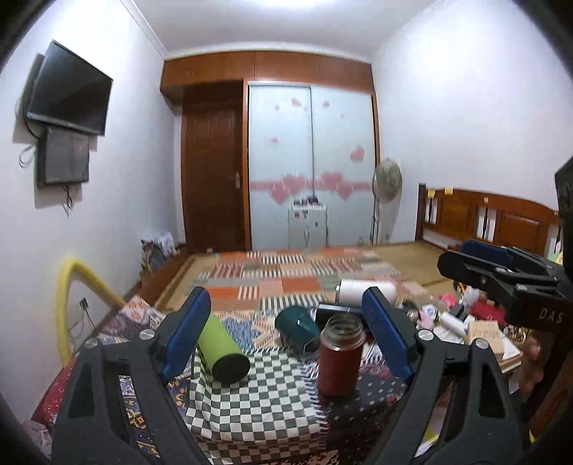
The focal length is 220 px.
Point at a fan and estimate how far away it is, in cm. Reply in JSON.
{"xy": [386, 181], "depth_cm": 192.3}
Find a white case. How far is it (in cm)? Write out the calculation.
Position in the image: (307, 220)
Edges: (288, 226), (327, 226)
Span in the image = 327 − 288 = 39 px
Physical span ≈ 36.8 cm
Distance from the camera = focal length × physical span ÷ span in the image = 220 × 36.8 ÷ 39 = 207.6 cm
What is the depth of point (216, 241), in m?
2.96
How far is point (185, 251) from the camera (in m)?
1.42
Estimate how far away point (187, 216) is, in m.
2.85
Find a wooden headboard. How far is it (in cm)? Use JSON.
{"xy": [460, 215], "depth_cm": 124.3}
